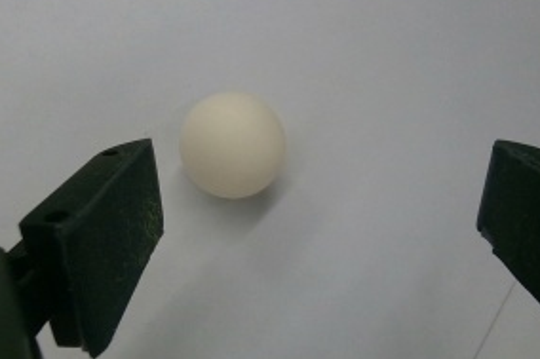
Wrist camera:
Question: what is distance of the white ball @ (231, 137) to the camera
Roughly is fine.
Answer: ~6 in

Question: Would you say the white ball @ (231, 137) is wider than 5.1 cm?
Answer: No

